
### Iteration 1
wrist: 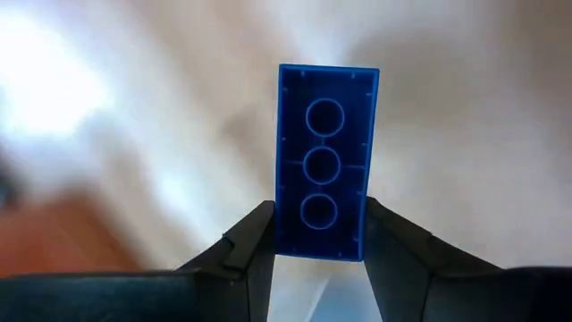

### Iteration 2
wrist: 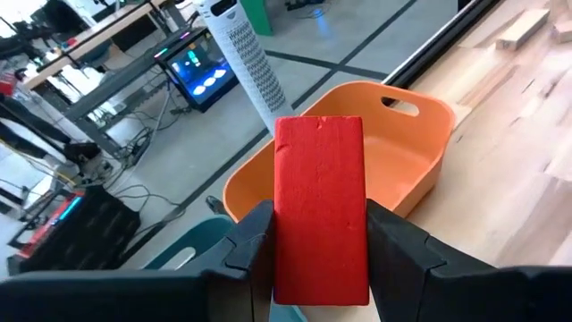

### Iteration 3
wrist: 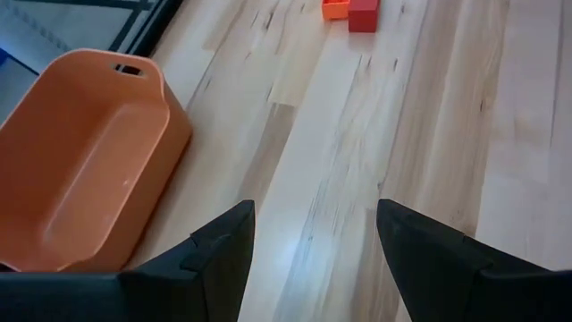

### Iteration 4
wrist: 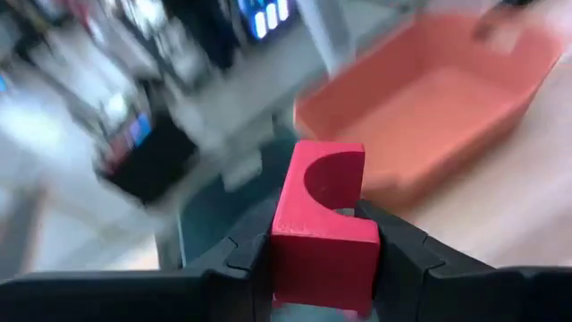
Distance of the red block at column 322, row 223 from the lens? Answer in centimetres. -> 8.2
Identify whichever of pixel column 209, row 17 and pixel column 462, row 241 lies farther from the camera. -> pixel column 209, row 17
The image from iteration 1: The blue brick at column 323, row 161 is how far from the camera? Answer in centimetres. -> 9.6
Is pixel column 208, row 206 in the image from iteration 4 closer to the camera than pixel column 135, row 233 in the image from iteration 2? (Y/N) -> Y
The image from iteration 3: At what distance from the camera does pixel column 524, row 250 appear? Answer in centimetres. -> 21.2
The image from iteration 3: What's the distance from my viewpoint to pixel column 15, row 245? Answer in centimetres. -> 26.7
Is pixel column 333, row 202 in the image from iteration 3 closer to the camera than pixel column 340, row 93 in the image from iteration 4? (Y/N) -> Y
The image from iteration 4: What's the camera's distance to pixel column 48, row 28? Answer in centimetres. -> 235.2
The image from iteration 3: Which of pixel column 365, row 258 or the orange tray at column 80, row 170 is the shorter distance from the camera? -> pixel column 365, row 258
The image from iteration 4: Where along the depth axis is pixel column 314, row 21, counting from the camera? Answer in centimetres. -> 127.5
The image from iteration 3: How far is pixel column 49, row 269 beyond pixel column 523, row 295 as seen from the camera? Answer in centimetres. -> 20.5
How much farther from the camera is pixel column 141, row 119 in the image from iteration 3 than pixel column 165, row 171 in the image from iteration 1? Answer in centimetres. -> 8.3
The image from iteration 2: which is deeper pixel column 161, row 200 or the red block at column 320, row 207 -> pixel column 161, row 200
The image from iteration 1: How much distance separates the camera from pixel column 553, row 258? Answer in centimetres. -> 15.6
